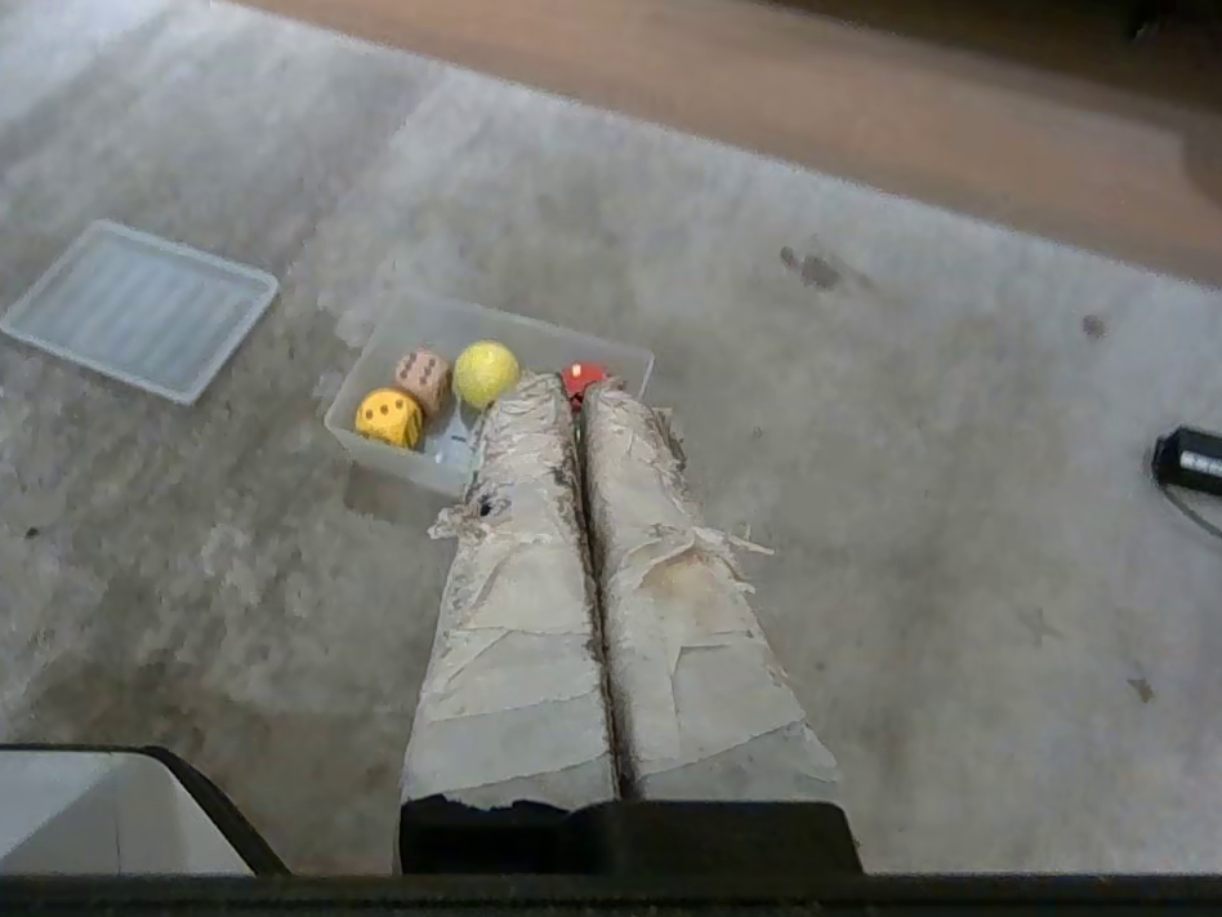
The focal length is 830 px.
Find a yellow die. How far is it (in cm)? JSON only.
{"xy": [387, 415], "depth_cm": 77.8}
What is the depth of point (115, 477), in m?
0.82
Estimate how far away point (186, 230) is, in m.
0.99
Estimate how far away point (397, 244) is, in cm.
96.0
